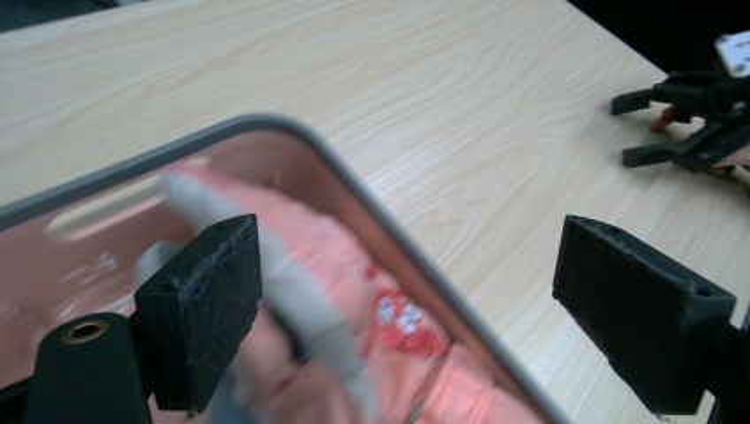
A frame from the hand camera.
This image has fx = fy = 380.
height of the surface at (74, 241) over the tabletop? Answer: 5.9 cm
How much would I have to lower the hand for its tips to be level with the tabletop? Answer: 16.7 cm
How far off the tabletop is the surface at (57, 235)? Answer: 6.7 cm
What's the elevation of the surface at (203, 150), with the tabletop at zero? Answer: 8.1 cm
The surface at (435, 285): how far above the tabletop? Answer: 8.7 cm
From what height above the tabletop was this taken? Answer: 26.2 cm
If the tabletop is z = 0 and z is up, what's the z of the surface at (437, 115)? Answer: 0.0 cm
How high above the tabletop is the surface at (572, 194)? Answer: 0.0 cm
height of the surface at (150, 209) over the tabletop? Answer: 5.8 cm
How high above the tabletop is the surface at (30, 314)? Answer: 1.9 cm
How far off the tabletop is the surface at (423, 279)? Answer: 8.3 cm
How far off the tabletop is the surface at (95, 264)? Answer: 3.1 cm
